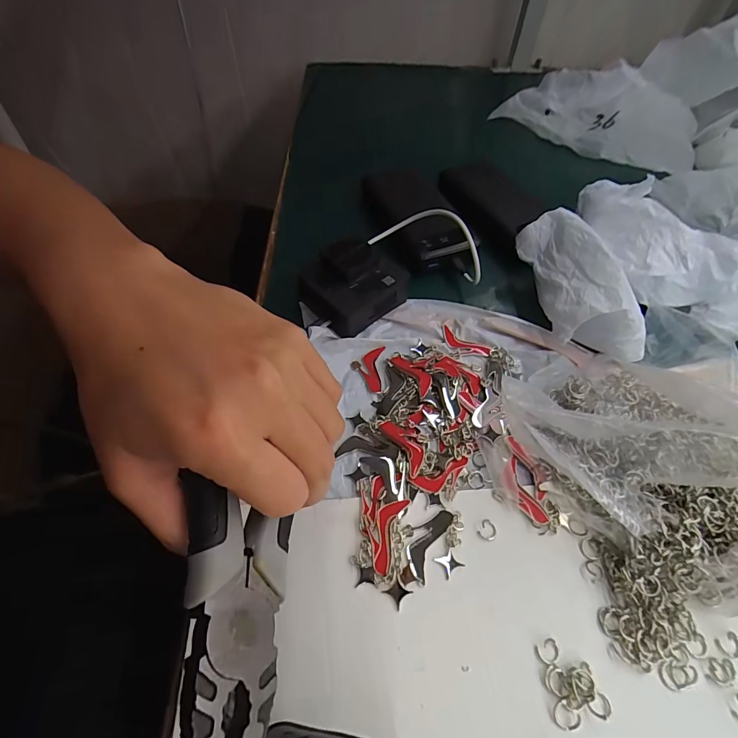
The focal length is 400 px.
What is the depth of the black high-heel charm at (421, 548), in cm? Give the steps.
Edges: (446, 510), (414, 578)
True span ~ 4.7 cm
Apparent span = sqrt((446 - 414)**2 + (578 - 510)**2) = 75 px
Distance from the camera = focal length * true span / apparent span = 400 * 4.7 / 75 = 25.1 cm
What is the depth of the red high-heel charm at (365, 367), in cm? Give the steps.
Edges: (378, 347), (378, 394)
True span ~ 3.9 cm
Apparent span = 394 - 347 = 47 px
Distance from the camera = focal length * true span / apparent span = 400 * 3.9 / 47 = 33.2 cm
